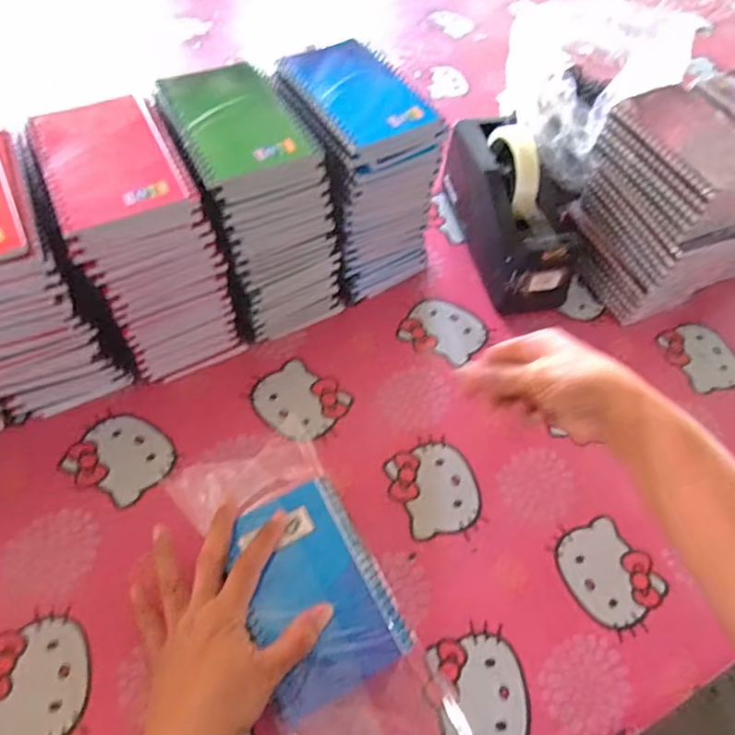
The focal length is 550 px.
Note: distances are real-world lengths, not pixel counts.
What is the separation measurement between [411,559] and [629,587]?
0.176m

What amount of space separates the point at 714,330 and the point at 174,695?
1.921 ft

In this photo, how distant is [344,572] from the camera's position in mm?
381

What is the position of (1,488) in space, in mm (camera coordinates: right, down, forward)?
(-294, 98, 446)

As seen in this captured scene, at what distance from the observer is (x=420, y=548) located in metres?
0.445

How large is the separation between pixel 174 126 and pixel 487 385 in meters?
0.304

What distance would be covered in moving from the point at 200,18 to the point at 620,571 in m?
0.927

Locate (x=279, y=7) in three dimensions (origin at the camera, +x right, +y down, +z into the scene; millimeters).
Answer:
(-142, -578, 892)

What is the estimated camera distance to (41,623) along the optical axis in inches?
15.62

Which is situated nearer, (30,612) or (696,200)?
(30,612)

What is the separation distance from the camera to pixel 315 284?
1.686ft

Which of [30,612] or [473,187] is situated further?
[473,187]

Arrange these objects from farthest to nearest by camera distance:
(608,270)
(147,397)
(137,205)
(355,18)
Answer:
1. (355,18)
2. (608,270)
3. (147,397)
4. (137,205)

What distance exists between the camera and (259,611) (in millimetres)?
363

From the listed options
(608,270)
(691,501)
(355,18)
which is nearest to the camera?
(691,501)

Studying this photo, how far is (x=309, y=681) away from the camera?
0.344 metres

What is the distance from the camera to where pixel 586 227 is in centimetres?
57.9

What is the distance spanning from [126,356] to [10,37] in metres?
0.691

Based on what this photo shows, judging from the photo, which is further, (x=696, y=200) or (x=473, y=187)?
(x=473, y=187)

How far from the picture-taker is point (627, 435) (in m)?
0.333

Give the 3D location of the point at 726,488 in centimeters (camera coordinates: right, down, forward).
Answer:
(19.8, 6.7, 30.6)

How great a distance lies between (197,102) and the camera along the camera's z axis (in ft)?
1.404

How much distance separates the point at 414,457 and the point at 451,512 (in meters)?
0.056
